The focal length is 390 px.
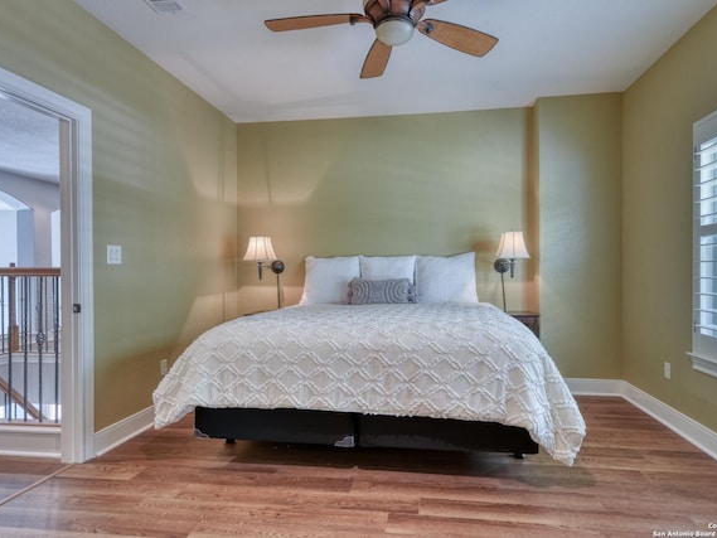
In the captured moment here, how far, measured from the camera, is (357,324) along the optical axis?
2.15 m

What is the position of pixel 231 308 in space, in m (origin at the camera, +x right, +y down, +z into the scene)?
(-1.30, 0.40, 3.99)

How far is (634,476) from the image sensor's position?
6.63ft

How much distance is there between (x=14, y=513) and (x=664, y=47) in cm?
459

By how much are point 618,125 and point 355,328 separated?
303 centimetres

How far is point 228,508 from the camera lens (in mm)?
1789

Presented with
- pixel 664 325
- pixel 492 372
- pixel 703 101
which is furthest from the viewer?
pixel 664 325

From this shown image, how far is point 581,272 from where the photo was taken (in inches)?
135

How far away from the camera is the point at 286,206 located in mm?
4042

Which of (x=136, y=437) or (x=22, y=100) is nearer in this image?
(x=22, y=100)

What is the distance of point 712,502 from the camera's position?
179 cm

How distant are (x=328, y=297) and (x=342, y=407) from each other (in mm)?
1674

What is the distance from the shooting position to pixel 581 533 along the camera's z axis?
159cm

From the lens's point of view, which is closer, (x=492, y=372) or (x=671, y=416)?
(x=492, y=372)

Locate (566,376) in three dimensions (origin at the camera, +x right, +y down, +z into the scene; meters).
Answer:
(1.84, 0.95, 3.45)

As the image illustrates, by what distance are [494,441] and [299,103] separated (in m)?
3.16

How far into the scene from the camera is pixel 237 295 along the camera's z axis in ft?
13.5

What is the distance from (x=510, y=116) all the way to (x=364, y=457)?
3.23 meters

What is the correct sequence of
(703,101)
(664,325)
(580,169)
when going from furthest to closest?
(580,169) > (664,325) > (703,101)

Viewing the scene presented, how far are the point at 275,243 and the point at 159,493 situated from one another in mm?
2552

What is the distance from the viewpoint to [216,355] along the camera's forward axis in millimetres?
2053

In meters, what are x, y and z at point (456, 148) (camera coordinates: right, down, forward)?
(0.95, -1.17, 3.78)
